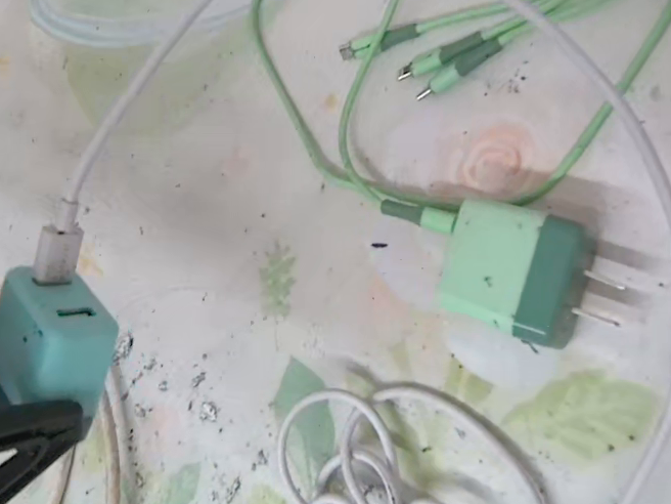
Cutting away the image from the top down, is the green adapter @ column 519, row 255 gone before the teal plug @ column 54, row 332? -> Yes.
Which way should the gripper drift, left or right, to bump into the teal plug? -> Left.
Suppose this picture is shown in an ordinary, unmirrored preview. Does the teal plug appear on the left or right side of the green adapter? -> Left.
With y measured downward from the top of the image, whose center has the higher y number, the teal plug or the green adapter? -> The teal plug.
